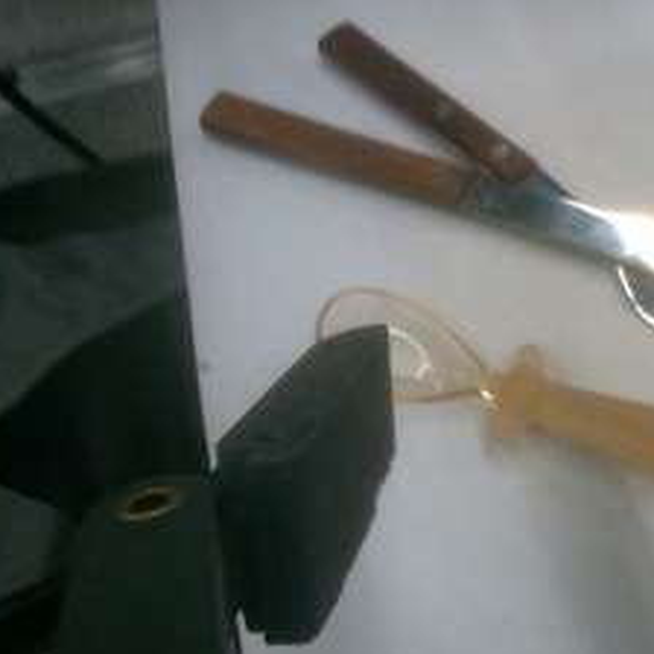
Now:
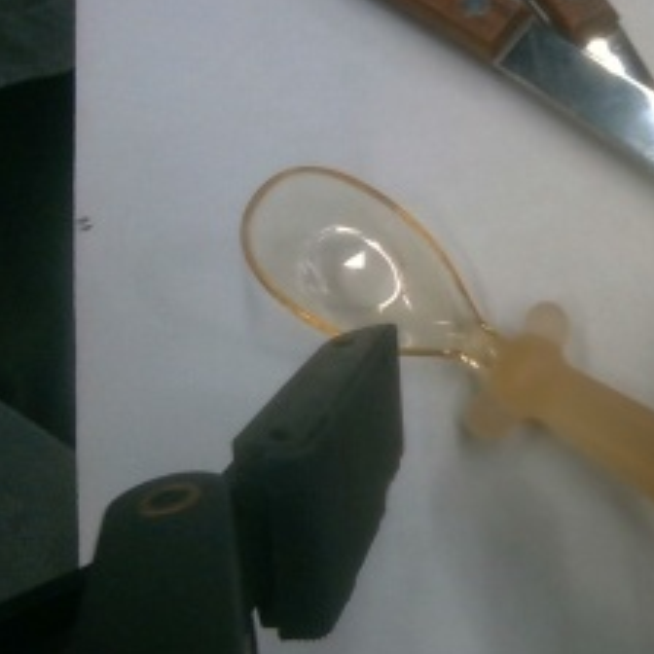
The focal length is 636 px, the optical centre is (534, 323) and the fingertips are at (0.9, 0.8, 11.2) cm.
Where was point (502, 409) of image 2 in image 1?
[509, 422]
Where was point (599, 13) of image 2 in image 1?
[523, 162]
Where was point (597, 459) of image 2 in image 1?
[583, 440]
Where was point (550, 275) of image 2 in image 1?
[526, 331]
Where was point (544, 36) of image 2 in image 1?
[490, 183]
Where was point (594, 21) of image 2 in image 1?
[521, 168]
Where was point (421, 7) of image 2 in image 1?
[407, 184]
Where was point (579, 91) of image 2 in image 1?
[521, 210]
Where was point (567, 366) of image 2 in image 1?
[550, 381]
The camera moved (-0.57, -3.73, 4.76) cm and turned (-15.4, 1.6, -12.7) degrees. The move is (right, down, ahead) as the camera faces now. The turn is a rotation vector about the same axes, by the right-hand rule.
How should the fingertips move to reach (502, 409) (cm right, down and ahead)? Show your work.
In image 1: (509, 422)
Lens distortion: small
Corrected for the turn = (509, 422) rotated by (15.4, -1.6, 12.7) degrees = (489, 241)
Disparity in y = 241 − 409 = -168 px
Pixels from centre = 241 − 323 = -82 px
Depth = (focal length × move down − pixels from centre × move ahead) / disparity = (636 × (-3.73) − (-82) × 4.76) / (-168) = (-2372.28 − (-390.32)) / (-168) = -1981.96 / (-168) = 11.8 cm
Right of the camera = (x − centre x) × depth / focal length = (502 − 534) × 11.8 / 636 = -0.6 cm
Down from the camera = (y − centre y) × depth / focal length = (409 − 323) × 11.8 / 636 = 1.6 cm
Offset = (right, down, depth) − fingertips = (-0.6, 1.6, 11.8) − (0.9, 0.8, 11.2) = (-1.5, 0.8, 0.6) cm
Would closing now pinch that exact spot? yes
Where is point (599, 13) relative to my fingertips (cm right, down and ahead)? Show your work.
In image 1: (523, 162)
Lens distortion: small
Corrected for the turn = (523, 162) rotated by (15.4, -1.6, 12.7) degrees = (563, -37)
Disparity in y = -37 − 13 = -50 px
Pixels from centre = -37 − 323 = -360 px
Depth = (focal length × move down − pixels from centre × move ahead) / disparity = (636 × (-3.73) − (-360) × 4.76) / (-50) = (-2372.28 − (-1713.6)) / (-50) = -658.68 / (-50) = 13.2 cm
Right of the camera = (x − centre x) × depth / focal length = (599 − 534) × 13.2 / 636 = 1.3 cm
Down from the camera = (y − centre y) × depth / focal length = (13 − 323) × 13.2 / 636 = -6.4 cm
Offset = (right, down, depth) − fingertips = (1.3, -6.4, 13.2) − (0.9, 0.8, 11.2) = (0.4, -7.2, 2.0) cm
Would closing now pinch that exact spot? no
